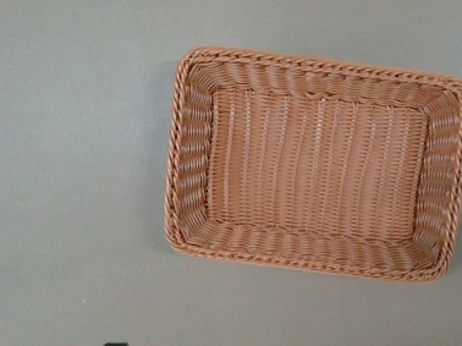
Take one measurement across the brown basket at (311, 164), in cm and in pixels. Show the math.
Real size ≈ 24.6 cm
Edge pixels: (303, 268), (328, 60)
Size in the image = √((328 - 303)² + (268 - 60)²) = 209 px
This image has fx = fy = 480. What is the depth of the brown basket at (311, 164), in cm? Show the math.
Depth = focal length · real size / size in the image = 480 · 24.6 / 209 = 56.5 cm
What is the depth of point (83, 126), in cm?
60.6
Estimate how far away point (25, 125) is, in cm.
60.6
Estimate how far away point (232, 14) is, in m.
0.590
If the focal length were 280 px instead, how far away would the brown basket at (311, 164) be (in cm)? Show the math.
Depth = focal length · real size / size in the image = 280 · 24.6 / 209 = 33.0 cm
